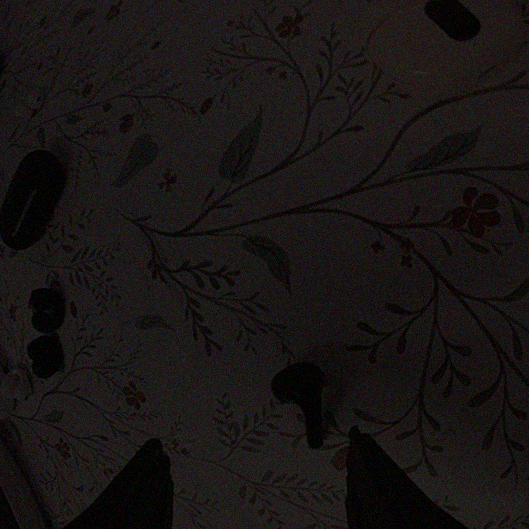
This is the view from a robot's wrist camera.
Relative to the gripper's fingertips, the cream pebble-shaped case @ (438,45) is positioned 54 millimetres right, 107 millimetres up and 45 millimetres forward.
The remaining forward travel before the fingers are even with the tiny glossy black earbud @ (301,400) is 23 millimetres.
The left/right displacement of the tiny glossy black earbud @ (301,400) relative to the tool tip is 14 millimetres right.
